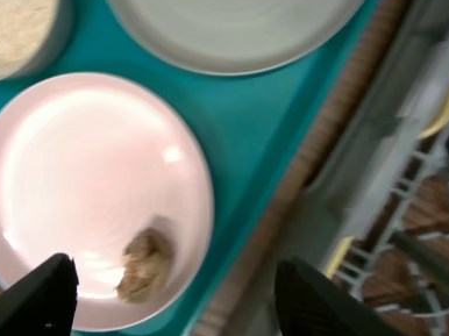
| fingers to the round pale pinkish-white plate at (91,172) forward along the gripper's axis (inches) | 7.0 |
| tool tip to the teal tray at (249,114) along axis (inches) | 7.0 |
